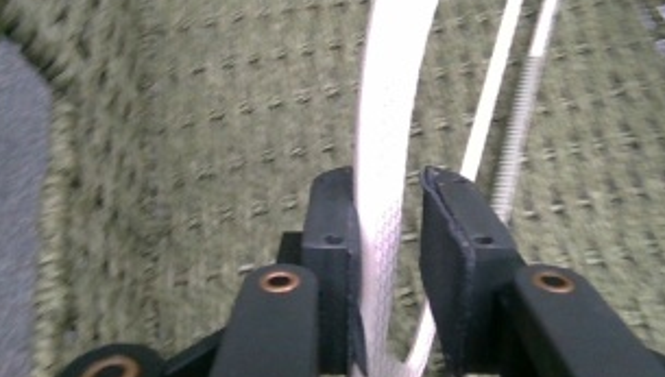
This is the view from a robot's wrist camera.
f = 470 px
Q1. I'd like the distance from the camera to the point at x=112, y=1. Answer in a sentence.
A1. It's about 185 mm away.

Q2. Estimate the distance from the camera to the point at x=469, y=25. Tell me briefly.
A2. 230 mm from the camera.

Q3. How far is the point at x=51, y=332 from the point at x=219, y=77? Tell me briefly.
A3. Around 140 mm, point to point.

